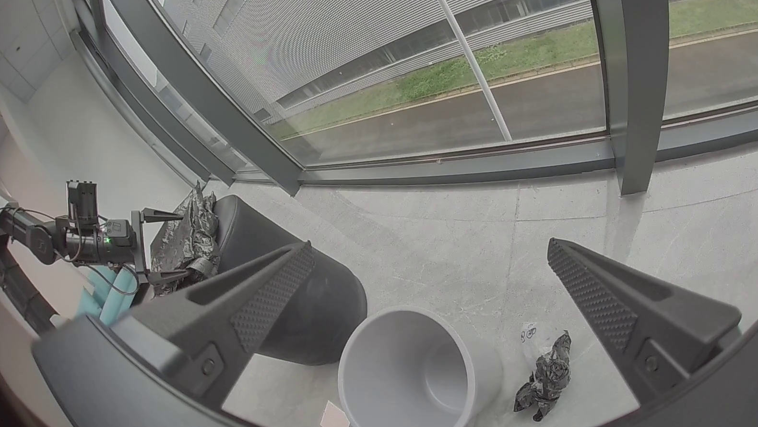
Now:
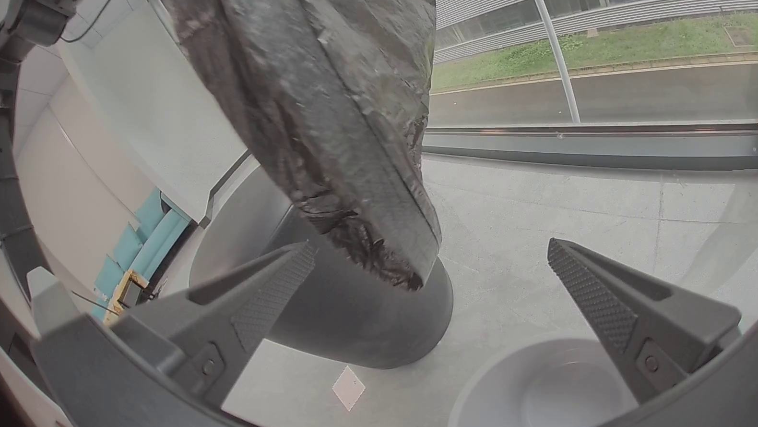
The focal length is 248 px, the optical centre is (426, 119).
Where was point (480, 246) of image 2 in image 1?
[384, 257]
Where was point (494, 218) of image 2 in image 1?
[393, 234]
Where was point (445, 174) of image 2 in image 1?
[358, 200]
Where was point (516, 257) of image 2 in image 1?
[409, 263]
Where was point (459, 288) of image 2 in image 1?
[371, 293]
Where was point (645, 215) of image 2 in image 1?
[502, 219]
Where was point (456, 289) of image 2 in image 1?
[369, 295]
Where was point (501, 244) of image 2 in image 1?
[398, 254]
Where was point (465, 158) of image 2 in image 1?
[373, 186]
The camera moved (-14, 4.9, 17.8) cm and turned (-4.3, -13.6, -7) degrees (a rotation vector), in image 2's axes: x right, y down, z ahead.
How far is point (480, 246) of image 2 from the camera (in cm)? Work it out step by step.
In image 1: (384, 257)
Lens distortion: too large to triangulate
Depth ≈ 57.0 cm
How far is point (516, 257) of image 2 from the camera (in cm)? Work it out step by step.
In image 1: (409, 263)
Lens distortion: too large to triangulate
Depth ≈ 49.9 cm
